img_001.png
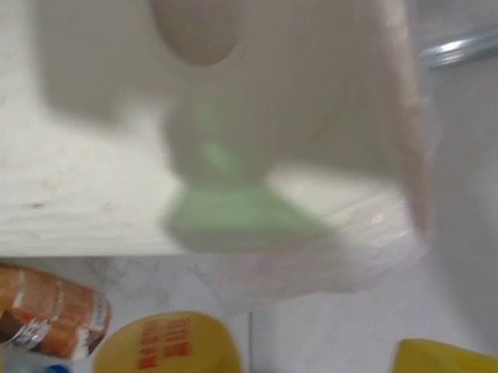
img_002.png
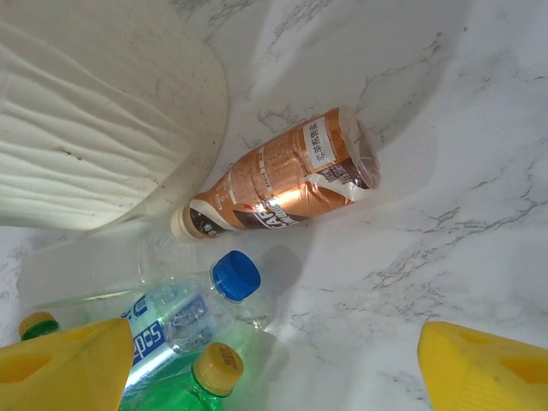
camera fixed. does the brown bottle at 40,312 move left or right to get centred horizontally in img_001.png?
Right

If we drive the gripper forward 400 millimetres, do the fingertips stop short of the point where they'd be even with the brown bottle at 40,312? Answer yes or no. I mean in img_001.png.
No

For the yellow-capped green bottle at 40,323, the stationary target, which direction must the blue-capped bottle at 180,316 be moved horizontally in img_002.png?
Left

